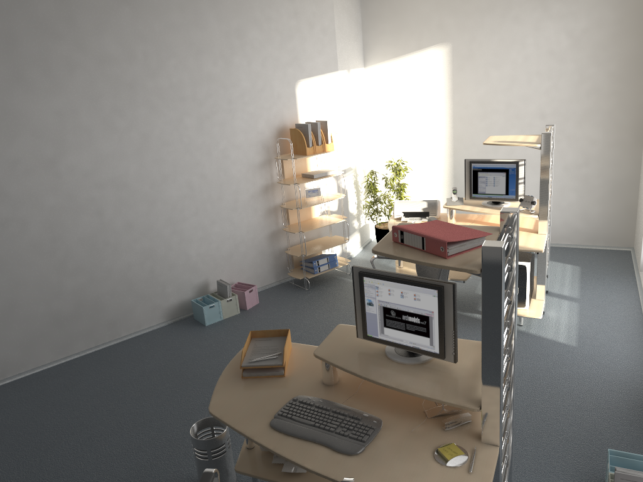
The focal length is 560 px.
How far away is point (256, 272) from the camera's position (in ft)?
19.2

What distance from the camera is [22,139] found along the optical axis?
426 centimetres

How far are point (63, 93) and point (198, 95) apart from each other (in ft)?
3.78

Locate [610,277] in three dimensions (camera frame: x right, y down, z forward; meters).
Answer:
(2.83, 0.35, 5.46)

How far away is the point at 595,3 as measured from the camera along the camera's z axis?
5534mm

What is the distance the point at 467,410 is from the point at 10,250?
12.1ft

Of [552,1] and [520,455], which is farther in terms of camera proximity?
[552,1]

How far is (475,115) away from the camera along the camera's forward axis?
634cm

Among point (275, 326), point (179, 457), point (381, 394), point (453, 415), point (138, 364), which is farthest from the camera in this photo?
point (275, 326)

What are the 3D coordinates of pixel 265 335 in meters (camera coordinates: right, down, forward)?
(-0.31, 0.53, 3.11)

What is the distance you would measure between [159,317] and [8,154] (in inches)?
75.3

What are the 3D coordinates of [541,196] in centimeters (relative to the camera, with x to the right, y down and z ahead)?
(179, -36, 452)

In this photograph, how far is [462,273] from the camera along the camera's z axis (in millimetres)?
5139

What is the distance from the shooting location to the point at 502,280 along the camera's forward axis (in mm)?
1991

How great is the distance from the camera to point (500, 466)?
225cm

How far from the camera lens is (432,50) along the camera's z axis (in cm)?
631

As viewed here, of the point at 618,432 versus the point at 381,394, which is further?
the point at 618,432

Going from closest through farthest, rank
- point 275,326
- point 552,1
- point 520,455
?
point 520,455 < point 275,326 < point 552,1

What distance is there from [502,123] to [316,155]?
2.26 metres

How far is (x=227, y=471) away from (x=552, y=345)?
8.73ft

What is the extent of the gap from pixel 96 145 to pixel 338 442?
343cm

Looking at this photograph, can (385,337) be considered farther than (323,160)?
No

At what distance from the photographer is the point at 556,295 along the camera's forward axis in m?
5.17
